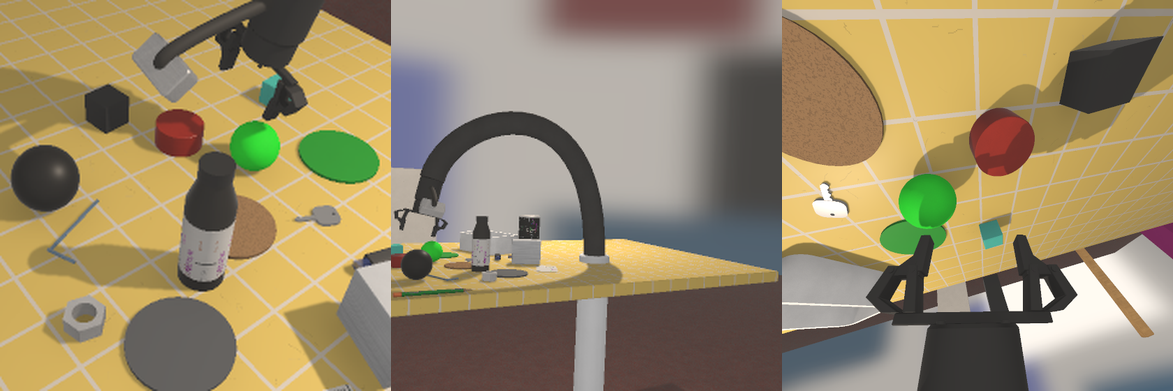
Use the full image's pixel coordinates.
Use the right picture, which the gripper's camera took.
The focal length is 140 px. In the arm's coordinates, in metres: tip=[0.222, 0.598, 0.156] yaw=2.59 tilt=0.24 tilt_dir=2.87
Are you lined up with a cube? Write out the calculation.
Cube: pixel (991, 233)
Spot straight below the gripper: (960, 186)
Error right in the picture ~ 0.041 m
Error up in the picture ~ -0.088 m
Picture right, in the arm's axes = (cos(yaw), sin(yaw)) = (cos(2.59), sin(2.59)) = (-0.852, 0.524)
Picture up, in the arm's axes = (-sin(yaw), cos(yaw)) = (-0.524, -0.852)
Move = error right * picture right + error up * picture up = 0.041 * (-0.852, 0.524) + (-0.088) * (-0.524, -0.852) = (0.011, 0.096) m
Target = tip + move = (0.222, 0.598) + (0.011, 0.096) = (0.233, 0.694) m
Length of the move = sqrt(0.011**2 + 0.096**2) = 0.097 m
Lined up (within 0.02 m)? 0.097 >= 0.02, so no
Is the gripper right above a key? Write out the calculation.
Key: pixel (830, 204)
Spot straight below the gripper: (960, 186)
Error right in the picture ~ -0.143 m
Error up in the picture ~ 0.003 m
Picture right, in the arm's axes = (cos(yaw), sin(yaw)) = (cos(2.59), sin(2.59)) = (-0.852, 0.524)
Picture up, in the arm's axes = (-sin(yaw), cos(yaw)) = (-0.524, -0.852)
Move = error right * picture right + error up * picture up = -0.143 * (-0.852, 0.524) + 0.003 * (-0.524, -0.852) = (0.120, -0.077) m
Target = tip + move = (0.222, 0.598) + (0.120, -0.077) = (0.342, 0.521) m
Length of the move = sqrt(0.120**2 + (-0.077)**2) = 0.143 m
Lined up (within 0.02 m)? 0.143 >= 0.02, so no
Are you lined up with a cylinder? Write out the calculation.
Cylinder: pixel (1000, 141)
Spot straight below the gripper: (960, 186)
Error right in the picture ~ 0.034 m
Error up in the picture ~ 0.068 m
Picture right, in the arm's axes = (cos(yaw), sin(yaw)) = (cos(2.59), sin(2.59)) = (-0.852, 0.524)
Picture up, in the arm's axes = (-sin(yaw), cos(yaw)) = (-0.524, -0.852)
Move = error right * picture right + error up * picture up = 0.034 * (-0.852, 0.524) + 0.068 * (-0.524, -0.852) = (-0.065, -0.040) m
Target = tip + move = (0.222, 0.598) + (-0.065, -0.040) = (0.157, 0.558) m
Length of the move = sqrt((-0.065)**2 + (-0.040)**2) = 0.076 m
Lined up (within 0.02 m)? 0.076 >= 0.02, so no
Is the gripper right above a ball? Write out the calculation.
Ball: pixel (927, 201)
Spot straight below the gripper: (960, 186)
Error right in the picture ~ -0.036 m
Error up in the picture ~ 0.030 m (measured in the arm's xy plane; from this camera angle, the point appears below the landing spot)
Picture right, in the arm's axes = (cos(yaw), sin(yaw)) = (cos(2.59), sin(2.59)) = (-0.852, 0.524)
Picture up, in the arm's axes = (-sin(yaw), cos(yaw)) = (-0.524, -0.852)
Move = error right * picture right + error up * picture up = -0.036 * (-0.852, 0.524) + 0.030 * (-0.524, -0.852) = (0.015, -0.044) m
Target = tip + move = (0.222, 0.598) + (0.015, -0.044) = (0.237, 0.554) m
Length of the move = sqrt(0.015**2 + (-0.044)**2) = 0.046 m
Lined up (within 0.02 m)? 0.046 >= 0.02, so no
